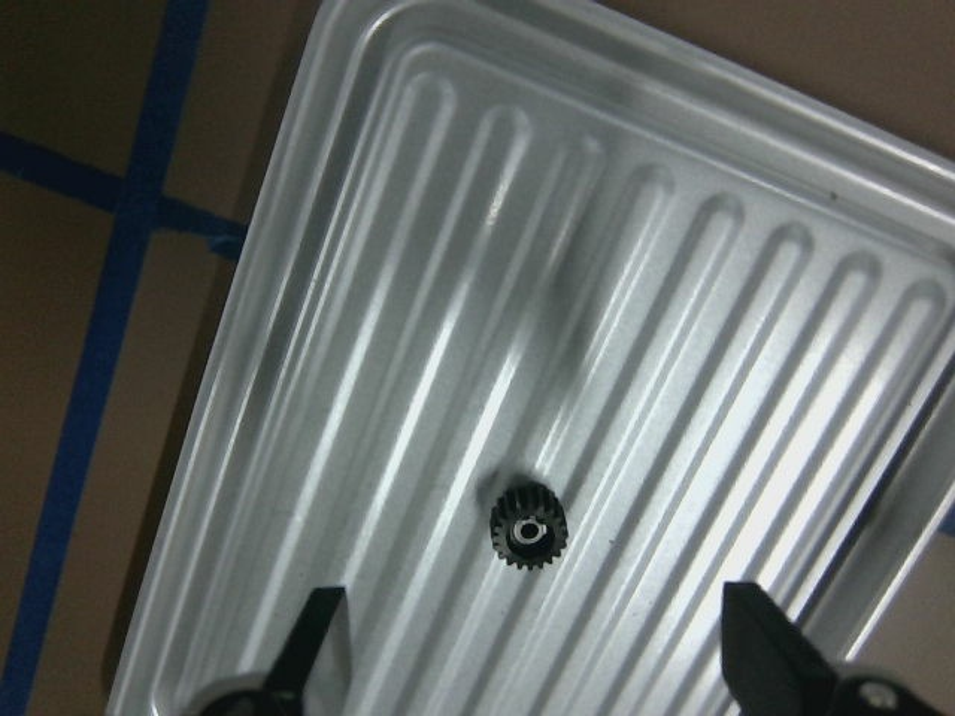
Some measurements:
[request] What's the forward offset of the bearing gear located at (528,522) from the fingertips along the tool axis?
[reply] 0.035 m
